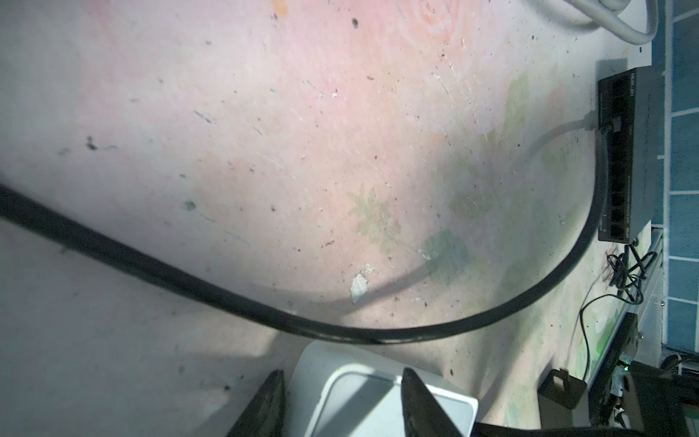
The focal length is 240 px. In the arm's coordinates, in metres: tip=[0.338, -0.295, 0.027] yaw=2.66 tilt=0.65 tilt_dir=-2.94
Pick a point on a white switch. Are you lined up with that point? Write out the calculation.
White switch: at (359, 409)
Where the gripper would land if lowered vertically: (338, 379)
Error right in the picture ≈ 0.005 m
Error up in the picture ≈ -0.010 m
Picture right, in the arm's axes = (cos(yaw), sin(yaw)) = (cos(2.66), sin(2.66)) = (-0.886, 0.463)
Picture up, in the arm's axes = (-sin(yaw), cos(yaw)) = (-0.463, -0.886)
Move = error right × picture right + error up × picture up = 0.005 × (-0.886, 0.463) + (-0.010) × (-0.463, -0.886) = (0.000, 0.011) m
Goal = tip + move = (0.338, -0.295) + (0.000, 0.011) = (0.338, -0.284) m
Distance to move = √(0.000² + 0.011²) = 0.011 m
Lined up (within 0.02 m)? 0.011 < 0.02, so yes
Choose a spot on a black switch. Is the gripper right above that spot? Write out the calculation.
Black switch: at (623, 158)
Where the gripper would land if lowered vertically: (338, 379)
Error right in the picture ≈ 0.327 m
Error up in the picture ≈ 0.113 m
Picture right, in the arm's axes = (cos(yaw), sin(yaw)) = (cos(2.66), sin(2.66)) = (-0.886, 0.463)
Picture up, in the arm's axes = (-sin(yaw), cos(yaw)) = (-0.463, -0.886)
Move = error right × picture right + error up × picture up = 0.327 × (-0.886, 0.463) + 0.113 × (-0.463, -0.886) = (-0.342, 0.051) m
Goal = tip + move = (0.338, -0.295) + (-0.342, 0.051) = (-0.004, -0.244) m
Distance to move = √((-0.342)² + 0.051²) = 0.346 m
Lined up (within 0.02 m)? 0.346 ≥ 0.02, so no
